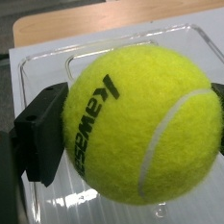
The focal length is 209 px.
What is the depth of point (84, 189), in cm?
17.6
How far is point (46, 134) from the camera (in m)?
0.080
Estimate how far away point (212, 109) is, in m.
0.080
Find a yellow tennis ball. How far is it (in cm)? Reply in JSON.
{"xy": [137, 125], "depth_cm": 7.1}
